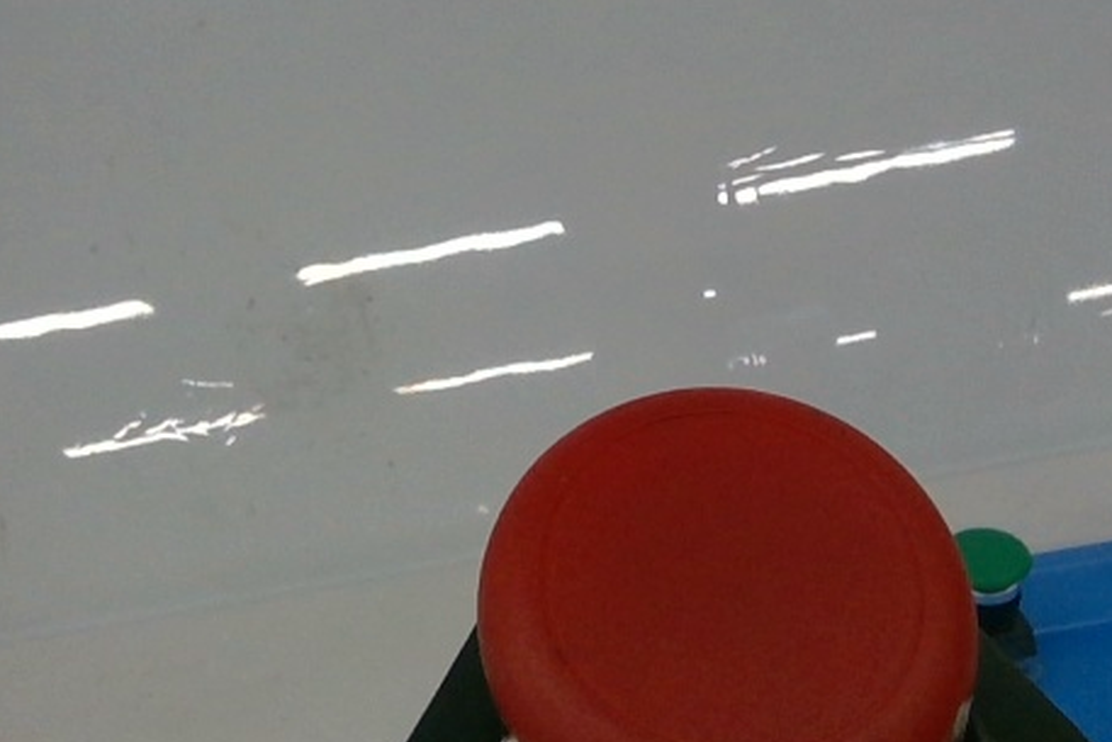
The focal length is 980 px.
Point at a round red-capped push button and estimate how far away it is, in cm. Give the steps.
Location: (728, 606)
Edges: (480, 626), (974, 626)
Span in the image = 974 − 480 = 494 px
True span ≈ 3.5 cm
Distance from the camera = focal length × true span ÷ span in the image = 980 × 3.5 ÷ 494 = 6.9 cm
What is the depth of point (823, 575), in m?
0.070
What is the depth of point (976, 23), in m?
0.618
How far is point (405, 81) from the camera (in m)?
0.631
